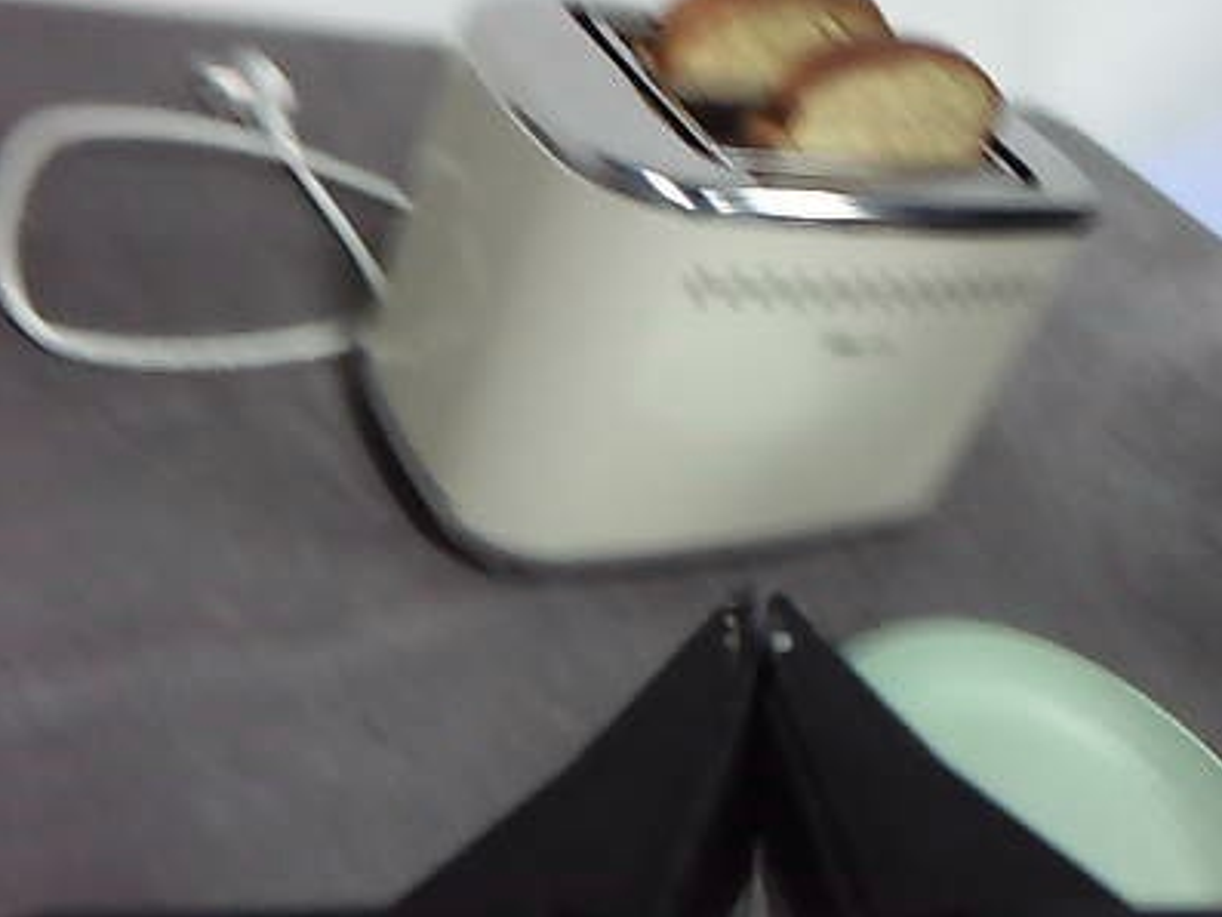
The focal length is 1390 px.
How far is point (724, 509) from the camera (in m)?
0.53
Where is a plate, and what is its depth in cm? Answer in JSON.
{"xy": [1051, 733], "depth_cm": 54.8}
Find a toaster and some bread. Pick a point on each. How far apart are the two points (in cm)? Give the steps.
Toaster: pixel (654, 340), depth ≈ 45.3 cm
Bread: pixel (737, 35), depth ≈ 49.1 cm
Difference in the image plane ≈ 11.1 cm
Depth difference = 49.1 − 45.3 = 3.8 cm
Distance = √(difference in the image plane² + depth difference²) = √(11.1² + 3.8²) = 11.7 cm
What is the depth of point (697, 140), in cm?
45.6
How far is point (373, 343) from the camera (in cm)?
55.2
